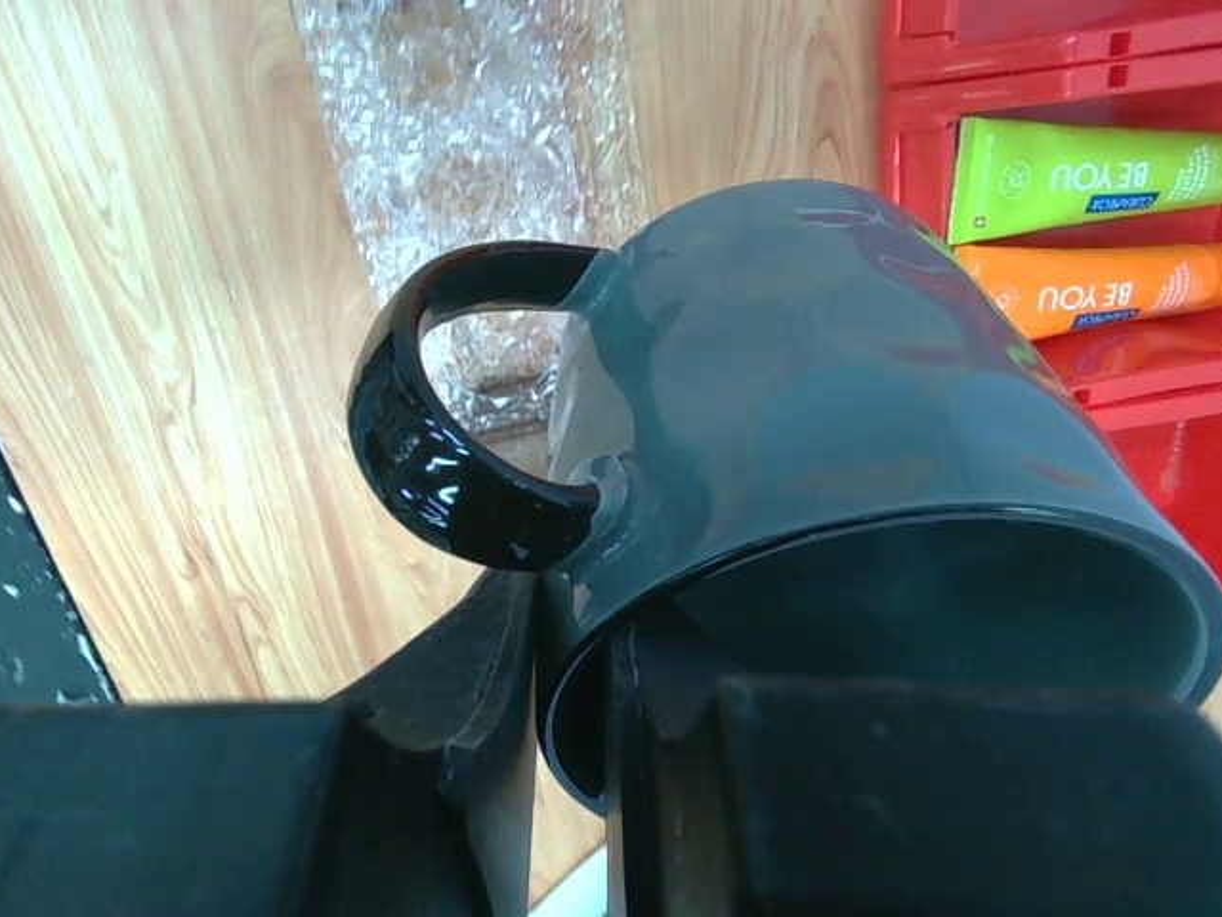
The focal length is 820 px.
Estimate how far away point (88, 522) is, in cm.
36.9
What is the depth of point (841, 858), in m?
0.030
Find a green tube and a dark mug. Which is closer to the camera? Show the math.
Green tube: pixel (1047, 176), depth ≈ 31.3 cm
Dark mug: pixel (839, 486), depth ≈ 8.6 cm
Comparison: 8.6 < 31.3
Closer to the camera: dark mug
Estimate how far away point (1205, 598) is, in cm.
9.3
